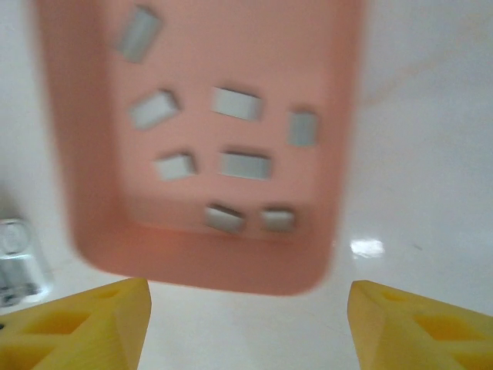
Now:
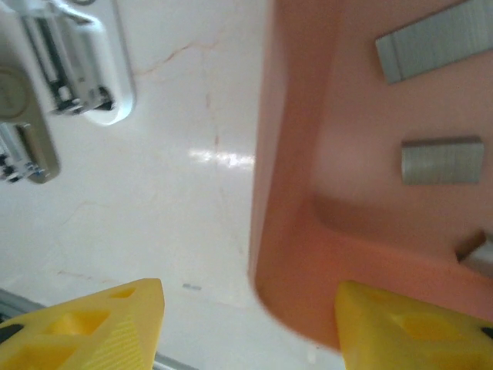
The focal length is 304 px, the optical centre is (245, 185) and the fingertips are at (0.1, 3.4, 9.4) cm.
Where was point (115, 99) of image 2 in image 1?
[40, 287]
